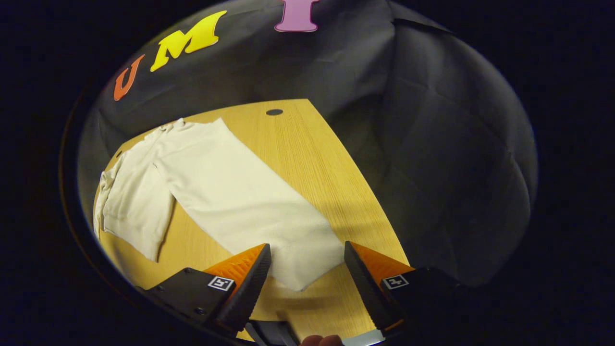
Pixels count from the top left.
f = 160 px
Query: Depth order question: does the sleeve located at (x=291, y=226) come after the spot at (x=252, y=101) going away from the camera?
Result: no
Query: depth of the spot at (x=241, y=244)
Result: 153 mm
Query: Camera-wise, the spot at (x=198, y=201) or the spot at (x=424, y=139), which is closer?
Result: the spot at (x=198, y=201)
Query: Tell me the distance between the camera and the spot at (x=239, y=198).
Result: 201 mm
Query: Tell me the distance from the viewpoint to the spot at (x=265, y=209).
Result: 189 mm
